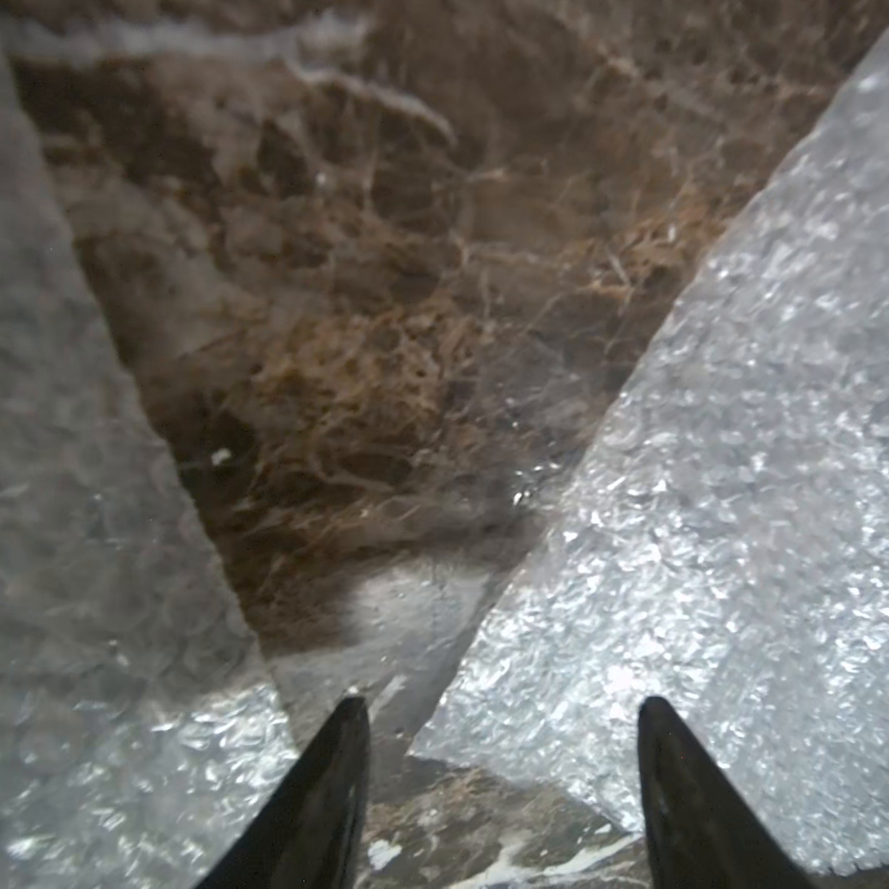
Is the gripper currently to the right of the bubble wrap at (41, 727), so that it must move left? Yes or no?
yes
